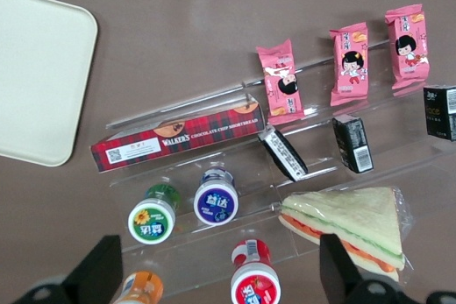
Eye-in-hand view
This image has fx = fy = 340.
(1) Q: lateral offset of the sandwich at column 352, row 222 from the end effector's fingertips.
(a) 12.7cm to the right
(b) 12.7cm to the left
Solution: (a) 12.7cm to the right
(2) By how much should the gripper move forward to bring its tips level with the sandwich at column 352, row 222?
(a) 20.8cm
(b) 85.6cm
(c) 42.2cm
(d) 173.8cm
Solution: (a) 20.8cm
